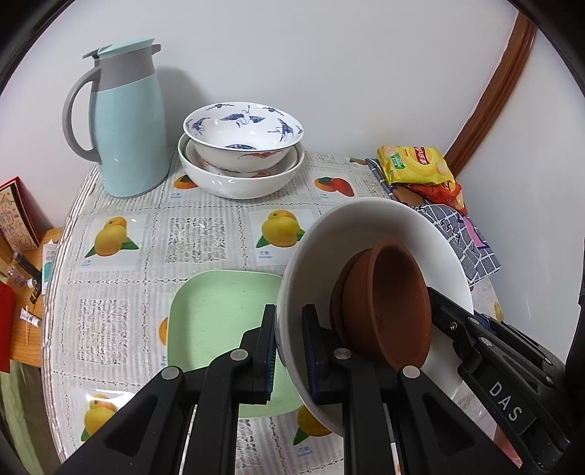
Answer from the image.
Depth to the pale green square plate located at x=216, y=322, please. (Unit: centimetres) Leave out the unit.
21.4
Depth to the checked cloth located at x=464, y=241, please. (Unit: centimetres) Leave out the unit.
40.1
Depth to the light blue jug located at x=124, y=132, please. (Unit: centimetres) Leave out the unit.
20.0
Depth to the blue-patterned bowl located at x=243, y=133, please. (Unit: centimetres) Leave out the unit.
35.5
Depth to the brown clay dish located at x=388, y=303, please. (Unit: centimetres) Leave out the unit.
12.7
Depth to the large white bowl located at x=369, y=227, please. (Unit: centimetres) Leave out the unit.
12.2
